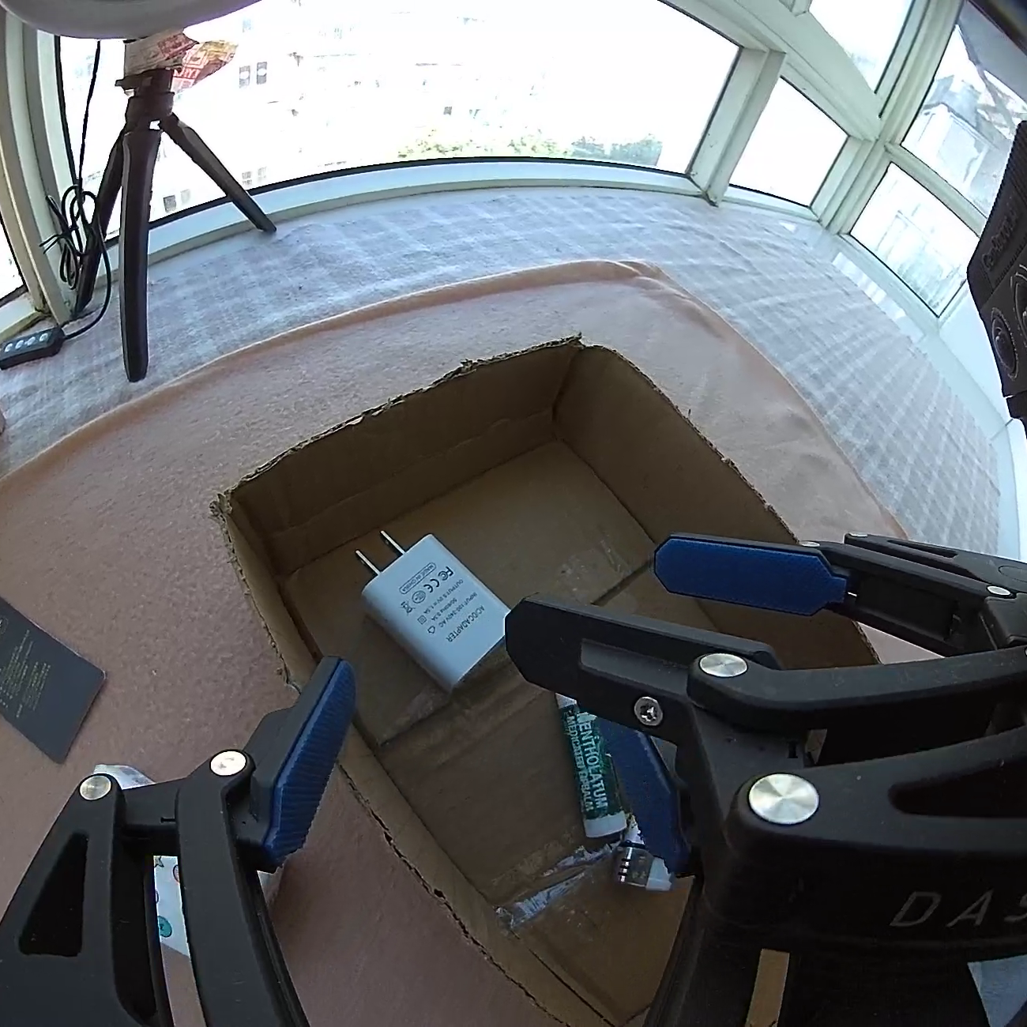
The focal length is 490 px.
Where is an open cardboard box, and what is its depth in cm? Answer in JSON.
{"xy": [434, 443], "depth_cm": 19.3}
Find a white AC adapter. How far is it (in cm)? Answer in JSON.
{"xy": [434, 609], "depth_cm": 16.5}
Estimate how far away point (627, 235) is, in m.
0.433
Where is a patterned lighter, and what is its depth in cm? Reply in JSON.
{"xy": [640, 866], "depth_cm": 14.0}
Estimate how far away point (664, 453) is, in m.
0.195
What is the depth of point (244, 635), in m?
0.178
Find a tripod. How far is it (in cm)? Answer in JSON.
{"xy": [134, 238], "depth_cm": 18.9}
